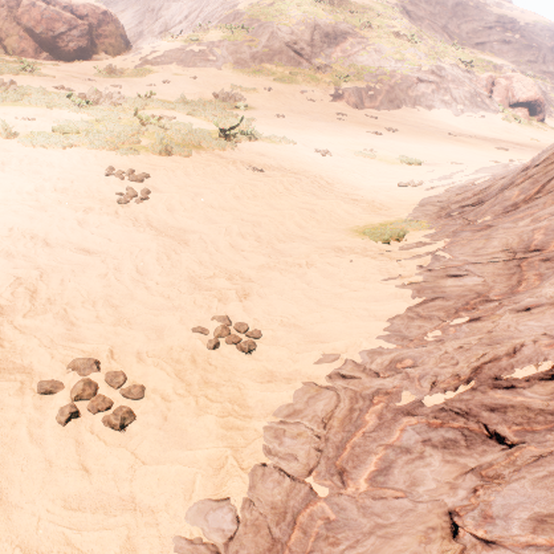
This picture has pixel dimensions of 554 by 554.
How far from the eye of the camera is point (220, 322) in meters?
3.78

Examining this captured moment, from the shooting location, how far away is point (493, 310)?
11.1 ft

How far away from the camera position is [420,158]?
13888 mm

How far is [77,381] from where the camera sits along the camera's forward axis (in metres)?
2.98

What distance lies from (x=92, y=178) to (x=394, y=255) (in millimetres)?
5003

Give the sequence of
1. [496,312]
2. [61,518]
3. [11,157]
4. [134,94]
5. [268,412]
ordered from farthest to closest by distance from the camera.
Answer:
[134,94] > [11,157] > [496,312] > [268,412] > [61,518]

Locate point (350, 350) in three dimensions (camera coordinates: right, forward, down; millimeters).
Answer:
(551, 3413, 558)

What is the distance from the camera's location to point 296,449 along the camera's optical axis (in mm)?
2525

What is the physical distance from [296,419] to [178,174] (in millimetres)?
6168

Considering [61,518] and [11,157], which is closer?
[61,518]

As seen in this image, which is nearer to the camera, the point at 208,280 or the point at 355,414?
the point at 355,414

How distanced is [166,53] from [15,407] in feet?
81.6

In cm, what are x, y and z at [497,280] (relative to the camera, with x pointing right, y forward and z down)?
(188, 389, 1)

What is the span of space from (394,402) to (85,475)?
6.02 feet

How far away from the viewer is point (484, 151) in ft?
58.9

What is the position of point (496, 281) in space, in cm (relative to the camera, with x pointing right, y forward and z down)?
(186, 387, 2)

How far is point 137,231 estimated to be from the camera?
5379mm

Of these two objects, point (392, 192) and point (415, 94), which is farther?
point (415, 94)

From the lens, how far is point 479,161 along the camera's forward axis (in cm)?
1499

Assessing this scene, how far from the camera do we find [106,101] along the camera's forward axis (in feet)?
40.5

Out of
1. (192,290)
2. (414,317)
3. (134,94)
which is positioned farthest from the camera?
(134,94)

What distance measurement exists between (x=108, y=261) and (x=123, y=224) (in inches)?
41.6

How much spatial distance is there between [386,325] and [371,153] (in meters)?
10.8
